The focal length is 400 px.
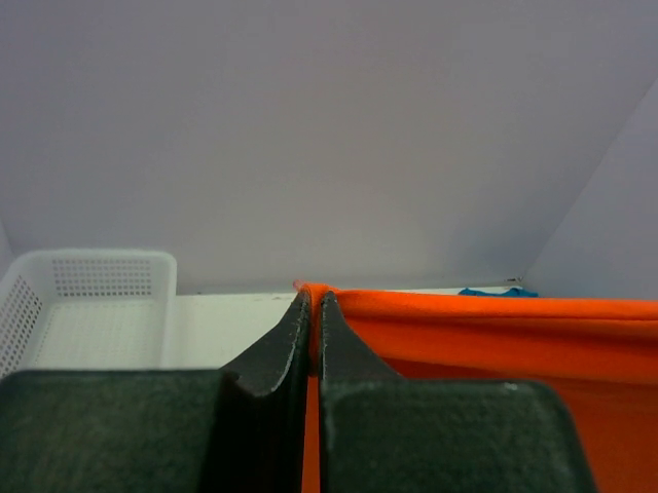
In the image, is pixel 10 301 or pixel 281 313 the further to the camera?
pixel 281 313

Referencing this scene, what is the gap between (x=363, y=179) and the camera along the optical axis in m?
0.780

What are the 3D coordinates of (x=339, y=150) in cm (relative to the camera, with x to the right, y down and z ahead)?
(0.7, -18.0, 72.8)

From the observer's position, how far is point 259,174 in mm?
717

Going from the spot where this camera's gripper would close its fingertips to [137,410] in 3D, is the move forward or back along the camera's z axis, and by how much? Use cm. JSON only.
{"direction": "back", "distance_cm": 11.6}

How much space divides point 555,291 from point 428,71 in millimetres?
696

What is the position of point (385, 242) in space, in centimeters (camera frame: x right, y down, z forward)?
(11.2, -1.6, 90.9)

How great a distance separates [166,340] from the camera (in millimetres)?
636

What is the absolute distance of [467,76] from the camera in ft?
2.281

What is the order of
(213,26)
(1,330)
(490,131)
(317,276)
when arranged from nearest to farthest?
(213,26)
(1,330)
(490,131)
(317,276)

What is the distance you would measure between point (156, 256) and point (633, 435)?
2.432 feet

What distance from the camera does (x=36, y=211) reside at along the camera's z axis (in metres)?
0.658

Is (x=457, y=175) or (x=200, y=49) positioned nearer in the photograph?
(x=200, y=49)

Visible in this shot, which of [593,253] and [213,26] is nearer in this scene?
[213,26]

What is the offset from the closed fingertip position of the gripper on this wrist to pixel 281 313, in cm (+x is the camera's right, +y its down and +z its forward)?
(-10.7, 11.1, 70.2)

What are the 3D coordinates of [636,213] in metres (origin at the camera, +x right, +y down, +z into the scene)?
(0.645, -0.079, 0.848)

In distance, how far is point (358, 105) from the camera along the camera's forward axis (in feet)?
2.230

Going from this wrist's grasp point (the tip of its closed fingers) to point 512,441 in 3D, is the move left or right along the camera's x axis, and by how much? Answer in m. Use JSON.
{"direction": "right", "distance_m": 0.022}

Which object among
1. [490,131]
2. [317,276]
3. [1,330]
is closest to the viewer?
[1,330]

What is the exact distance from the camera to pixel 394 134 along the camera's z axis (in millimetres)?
734

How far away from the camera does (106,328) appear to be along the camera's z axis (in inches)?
28.71

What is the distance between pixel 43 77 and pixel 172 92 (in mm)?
164

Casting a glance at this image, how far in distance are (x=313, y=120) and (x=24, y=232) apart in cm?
52.9

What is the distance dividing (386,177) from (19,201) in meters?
0.634

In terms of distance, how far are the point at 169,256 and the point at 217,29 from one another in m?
0.410

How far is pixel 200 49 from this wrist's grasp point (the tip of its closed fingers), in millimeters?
551

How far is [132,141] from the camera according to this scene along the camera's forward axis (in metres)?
0.625
